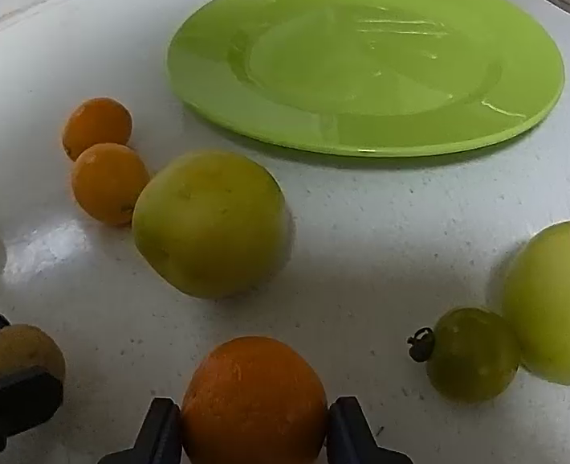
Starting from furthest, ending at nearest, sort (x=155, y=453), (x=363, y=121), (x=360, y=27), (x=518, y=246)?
1. (x=360, y=27)
2. (x=363, y=121)
3. (x=518, y=246)
4. (x=155, y=453)

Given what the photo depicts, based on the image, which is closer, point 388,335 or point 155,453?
point 155,453

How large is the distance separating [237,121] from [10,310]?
4.89 inches

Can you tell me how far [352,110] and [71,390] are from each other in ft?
0.566

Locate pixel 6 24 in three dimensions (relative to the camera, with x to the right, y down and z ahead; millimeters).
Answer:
(-272, -214, 406)

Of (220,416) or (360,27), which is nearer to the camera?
(220,416)

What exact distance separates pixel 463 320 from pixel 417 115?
4.66 inches

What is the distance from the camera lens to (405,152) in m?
0.187

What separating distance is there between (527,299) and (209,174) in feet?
0.330

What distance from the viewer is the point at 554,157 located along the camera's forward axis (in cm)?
20.7

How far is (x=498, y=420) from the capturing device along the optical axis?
0.133 m

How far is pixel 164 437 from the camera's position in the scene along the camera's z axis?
3.75 inches

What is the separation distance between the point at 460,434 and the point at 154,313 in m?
0.111

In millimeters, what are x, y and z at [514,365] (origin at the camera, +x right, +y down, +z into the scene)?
(65, 36, 126)

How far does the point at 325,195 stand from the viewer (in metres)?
0.201

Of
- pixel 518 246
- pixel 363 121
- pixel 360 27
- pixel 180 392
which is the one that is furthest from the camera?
pixel 360 27

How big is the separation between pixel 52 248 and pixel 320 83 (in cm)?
15.4

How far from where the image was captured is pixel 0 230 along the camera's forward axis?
0.209m

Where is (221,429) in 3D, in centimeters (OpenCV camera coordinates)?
(-1.4, 4.4, 10.4)

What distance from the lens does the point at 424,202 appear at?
19.4cm

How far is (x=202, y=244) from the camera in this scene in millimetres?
142

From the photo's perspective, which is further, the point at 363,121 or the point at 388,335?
the point at 363,121

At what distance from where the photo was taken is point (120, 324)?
16.8cm
